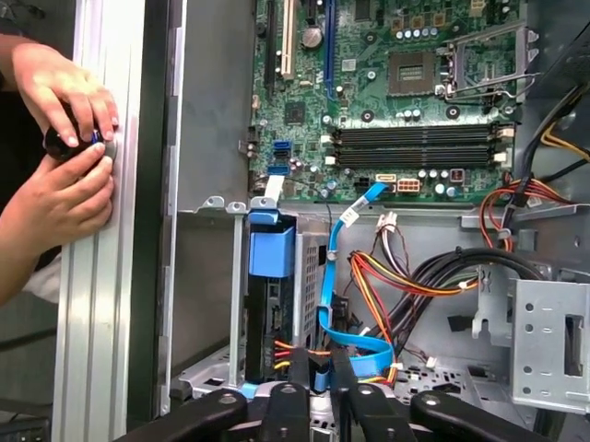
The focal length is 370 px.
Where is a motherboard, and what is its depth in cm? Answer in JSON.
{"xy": [396, 92], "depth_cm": 33.3}
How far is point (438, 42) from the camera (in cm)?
32.4
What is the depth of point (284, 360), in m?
0.213
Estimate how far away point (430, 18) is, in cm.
32.7
